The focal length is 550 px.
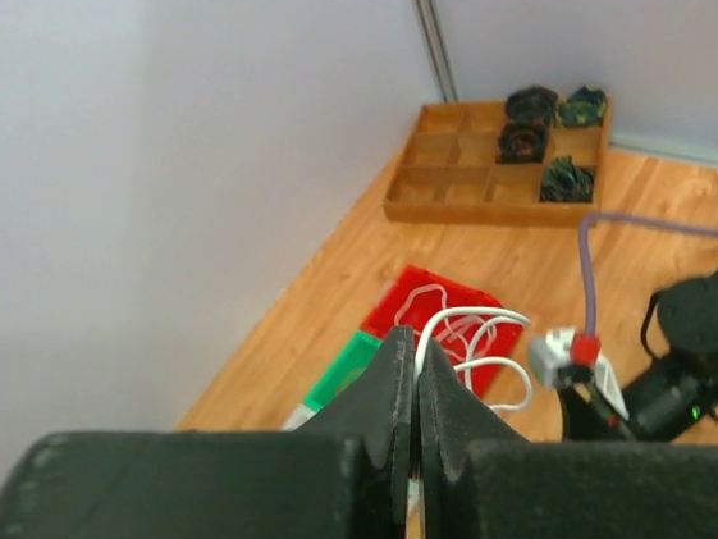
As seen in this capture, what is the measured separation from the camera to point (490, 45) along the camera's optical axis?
3.212 feet

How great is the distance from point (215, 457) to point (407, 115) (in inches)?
42.72

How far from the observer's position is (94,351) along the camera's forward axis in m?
0.731

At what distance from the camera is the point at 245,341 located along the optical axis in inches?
35.97

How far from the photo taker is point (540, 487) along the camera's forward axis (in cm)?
3.2

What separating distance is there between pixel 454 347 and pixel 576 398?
1.114 ft

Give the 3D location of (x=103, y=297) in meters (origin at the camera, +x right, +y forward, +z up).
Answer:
(-0.315, 0.719, -0.035)

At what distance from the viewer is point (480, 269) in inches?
32.84

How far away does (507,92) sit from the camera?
3.406 feet

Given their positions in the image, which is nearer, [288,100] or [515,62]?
[288,100]

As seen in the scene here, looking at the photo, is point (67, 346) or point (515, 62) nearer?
point (67, 346)

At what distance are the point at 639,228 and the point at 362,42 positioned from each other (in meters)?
0.538

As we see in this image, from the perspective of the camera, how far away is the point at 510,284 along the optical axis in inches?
31.42

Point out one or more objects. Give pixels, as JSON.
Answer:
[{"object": "white strand", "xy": [460, 310]}]

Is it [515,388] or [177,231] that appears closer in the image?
[515,388]

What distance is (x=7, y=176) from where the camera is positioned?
0.608m

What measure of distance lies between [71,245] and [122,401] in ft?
0.764

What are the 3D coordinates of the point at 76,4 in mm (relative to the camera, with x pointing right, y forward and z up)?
(-293, 609, 277)
